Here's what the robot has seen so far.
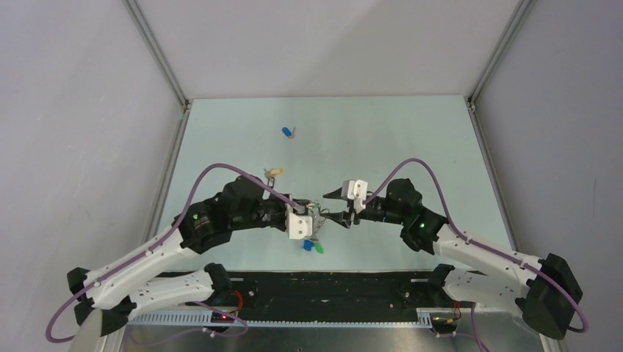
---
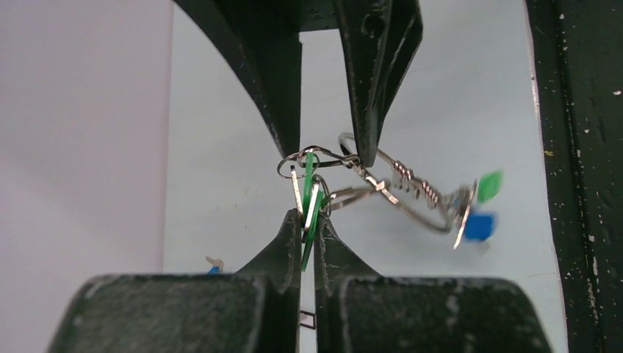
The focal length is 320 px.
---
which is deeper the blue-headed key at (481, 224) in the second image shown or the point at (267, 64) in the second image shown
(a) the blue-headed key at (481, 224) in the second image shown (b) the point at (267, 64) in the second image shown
a
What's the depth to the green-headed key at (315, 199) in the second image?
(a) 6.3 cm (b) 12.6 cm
b
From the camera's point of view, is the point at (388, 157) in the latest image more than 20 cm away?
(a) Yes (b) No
a
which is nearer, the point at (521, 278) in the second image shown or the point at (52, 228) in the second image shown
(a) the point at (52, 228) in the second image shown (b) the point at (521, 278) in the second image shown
b
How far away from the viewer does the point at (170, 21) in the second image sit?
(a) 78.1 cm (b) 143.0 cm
a
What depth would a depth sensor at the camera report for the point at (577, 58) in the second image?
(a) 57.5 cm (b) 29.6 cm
b
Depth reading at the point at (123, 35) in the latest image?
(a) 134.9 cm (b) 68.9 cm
b
